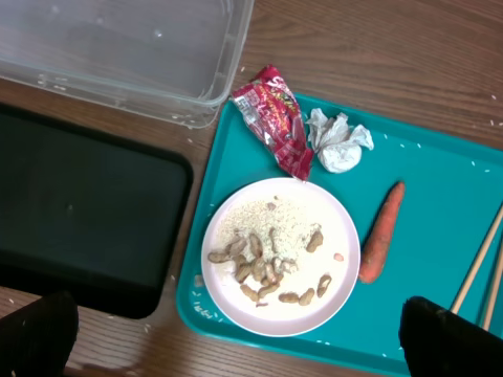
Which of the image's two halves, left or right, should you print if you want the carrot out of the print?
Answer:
left
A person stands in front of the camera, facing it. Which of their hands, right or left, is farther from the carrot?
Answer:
right
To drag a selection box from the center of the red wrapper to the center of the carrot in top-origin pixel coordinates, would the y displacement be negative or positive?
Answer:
positive
